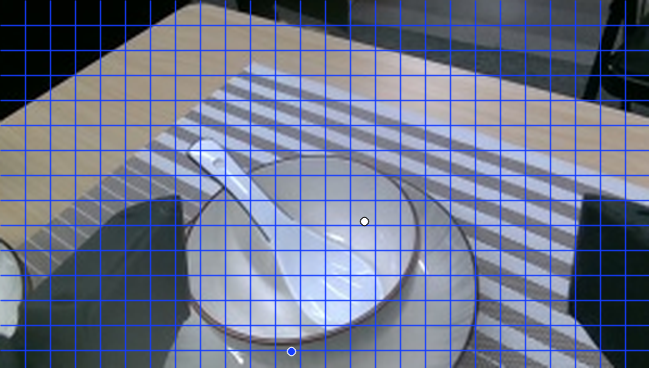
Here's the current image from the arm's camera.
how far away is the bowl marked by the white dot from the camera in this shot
~29.5 centimetres
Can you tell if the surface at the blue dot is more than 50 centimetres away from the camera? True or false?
false
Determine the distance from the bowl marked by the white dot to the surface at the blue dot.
~9.2 centimetres
